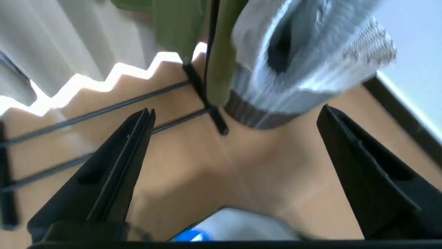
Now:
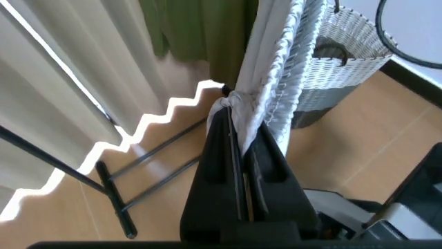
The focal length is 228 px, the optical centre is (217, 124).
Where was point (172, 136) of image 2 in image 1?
[106, 107]
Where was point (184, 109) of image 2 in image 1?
[131, 80]
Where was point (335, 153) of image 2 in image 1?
[294, 166]
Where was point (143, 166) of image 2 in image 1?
[56, 136]
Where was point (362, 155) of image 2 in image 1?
[322, 175]
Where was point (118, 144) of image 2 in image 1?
[28, 104]
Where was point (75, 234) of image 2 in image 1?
out of view
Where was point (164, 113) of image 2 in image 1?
[103, 80]
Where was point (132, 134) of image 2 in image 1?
[51, 95]
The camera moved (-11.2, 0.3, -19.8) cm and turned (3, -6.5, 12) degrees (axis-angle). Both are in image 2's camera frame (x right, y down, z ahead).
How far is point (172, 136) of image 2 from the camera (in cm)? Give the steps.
In image 1: (106, 107)
Lens distortion: small
With the camera's turn undone = (106, 107) rotated by (-3, 6.5, -12) degrees = (136, 139)
Disparity in x = 136 - 172 = -36 px
Pixels from centre = 136 - 217 = -81 px
Depth = (focal length * move right - pixels from centre * move ahead) / disparity = (228 * (-11.2) - (-81) * (-19.8)) / (-36) = (-2553.6 - 1603.8) / (-36) = -4157.4 / (-36) = 115.5 cm
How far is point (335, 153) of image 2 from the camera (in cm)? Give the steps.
In image 1: (294, 166)
Lens distortion: small
With the camera's turn undone = (294, 166) rotated by (-3, 6.5, -12) degrees = (334, 160)
Disparity in y = 160 - 153 = 7 px, too small to triangulate
Depth by eye ≈ 101.7 cm
